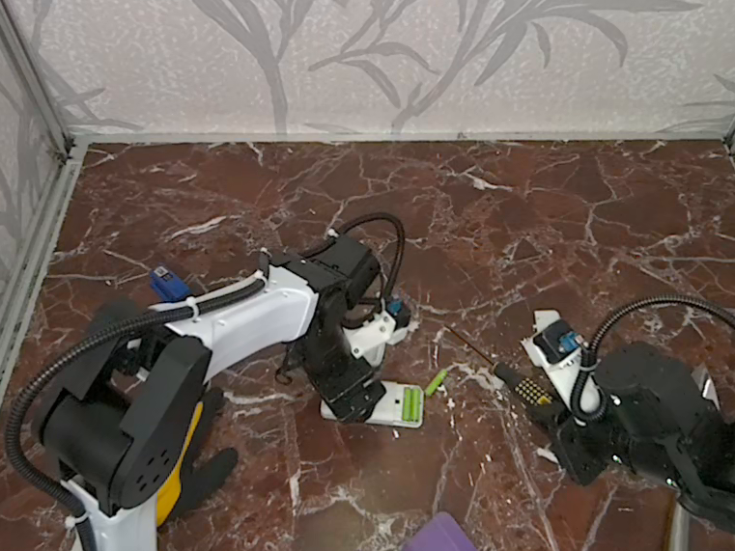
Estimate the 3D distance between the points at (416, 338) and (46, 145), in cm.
74.4
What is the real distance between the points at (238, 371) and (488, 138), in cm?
60.2
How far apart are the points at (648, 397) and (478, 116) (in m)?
0.764
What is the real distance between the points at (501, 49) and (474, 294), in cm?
40.7
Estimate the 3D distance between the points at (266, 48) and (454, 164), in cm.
36.9
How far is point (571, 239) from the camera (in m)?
1.118
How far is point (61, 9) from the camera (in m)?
1.085
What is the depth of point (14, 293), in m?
1.107
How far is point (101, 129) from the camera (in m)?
1.284
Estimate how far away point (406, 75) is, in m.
1.196
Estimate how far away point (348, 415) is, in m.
0.822
